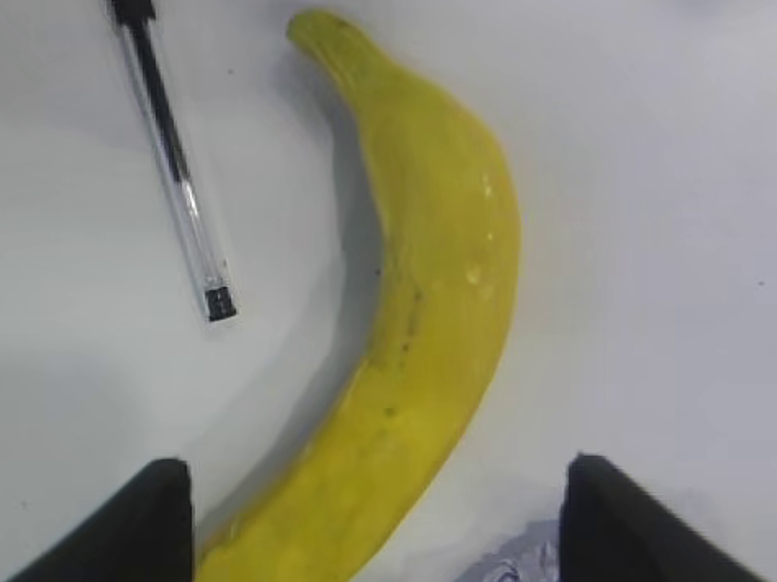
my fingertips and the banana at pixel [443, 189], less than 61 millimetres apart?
No.
